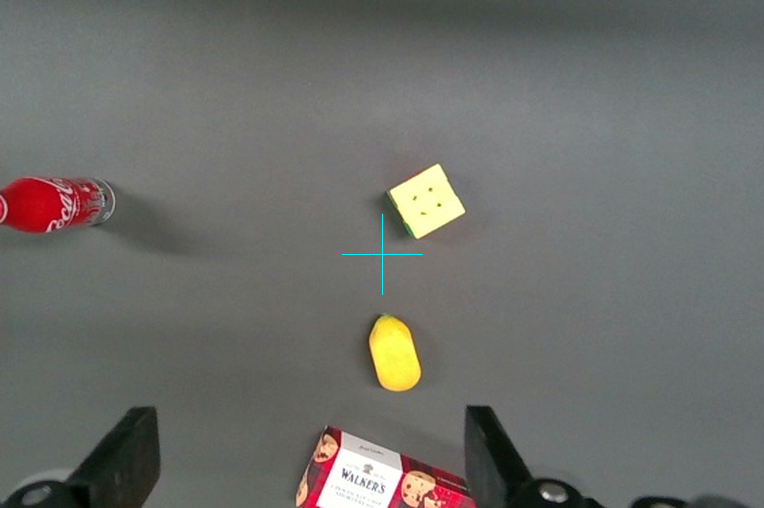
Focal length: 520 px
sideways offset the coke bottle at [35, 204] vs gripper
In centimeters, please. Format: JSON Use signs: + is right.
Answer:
{"right_cm": -23.0}
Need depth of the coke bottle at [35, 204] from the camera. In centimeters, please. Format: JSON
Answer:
{"value_cm": 40.8}
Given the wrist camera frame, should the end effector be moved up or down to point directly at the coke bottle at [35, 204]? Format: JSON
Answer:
{"value": "up"}
